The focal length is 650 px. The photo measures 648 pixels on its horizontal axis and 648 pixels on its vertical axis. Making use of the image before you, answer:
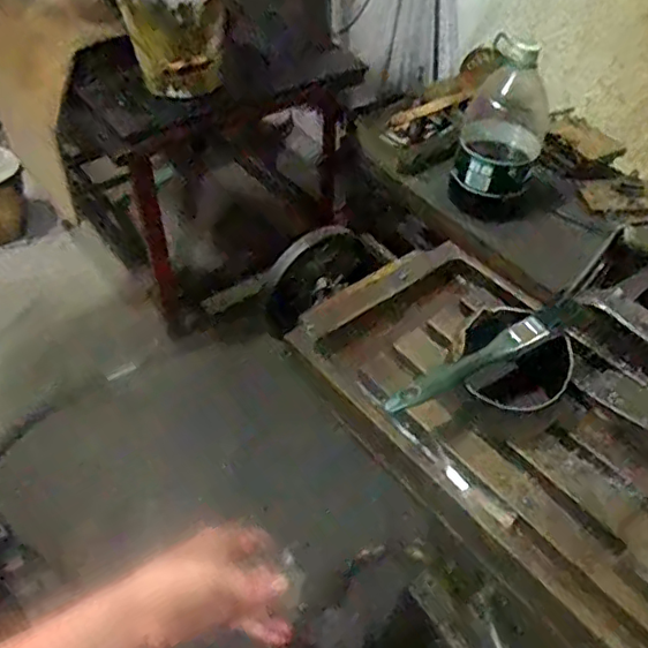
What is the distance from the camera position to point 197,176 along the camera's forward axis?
1.979 m

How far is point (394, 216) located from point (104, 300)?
830mm

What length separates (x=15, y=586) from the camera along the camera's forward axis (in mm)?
745

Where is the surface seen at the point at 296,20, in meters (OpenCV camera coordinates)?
(-0.062, -0.699, 1.494)

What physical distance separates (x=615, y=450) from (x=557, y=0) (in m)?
1.576

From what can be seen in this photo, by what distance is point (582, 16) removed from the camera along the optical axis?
168.3cm

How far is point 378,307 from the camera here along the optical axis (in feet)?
2.291

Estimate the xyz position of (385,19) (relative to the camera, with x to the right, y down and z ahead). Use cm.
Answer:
(19.6, -96.9, 205.9)

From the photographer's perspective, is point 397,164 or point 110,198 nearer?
point 397,164

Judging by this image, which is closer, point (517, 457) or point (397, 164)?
point (517, 457)

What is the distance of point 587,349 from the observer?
642mm

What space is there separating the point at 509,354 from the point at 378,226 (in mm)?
1213

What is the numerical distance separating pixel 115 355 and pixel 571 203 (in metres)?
1.293

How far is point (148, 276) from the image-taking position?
69.96 inches

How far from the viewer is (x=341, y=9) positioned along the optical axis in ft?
6.725

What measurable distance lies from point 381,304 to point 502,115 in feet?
2.954

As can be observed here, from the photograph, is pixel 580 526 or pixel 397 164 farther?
pixel 397 164

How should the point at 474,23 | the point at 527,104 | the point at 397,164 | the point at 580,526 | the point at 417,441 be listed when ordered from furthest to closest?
1. the point at 474,23
2. the point at 397,164
3. the point at 527,104
4. the point at 417,441
5. the point at 580,526

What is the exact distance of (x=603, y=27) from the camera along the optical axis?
164.1cm

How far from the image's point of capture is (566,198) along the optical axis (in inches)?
59.19

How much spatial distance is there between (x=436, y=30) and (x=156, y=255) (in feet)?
3.777

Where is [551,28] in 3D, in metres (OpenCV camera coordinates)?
(0.625, -0.811, 1.771)

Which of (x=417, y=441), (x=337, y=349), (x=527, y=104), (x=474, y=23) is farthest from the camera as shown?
(x=474, y=23)
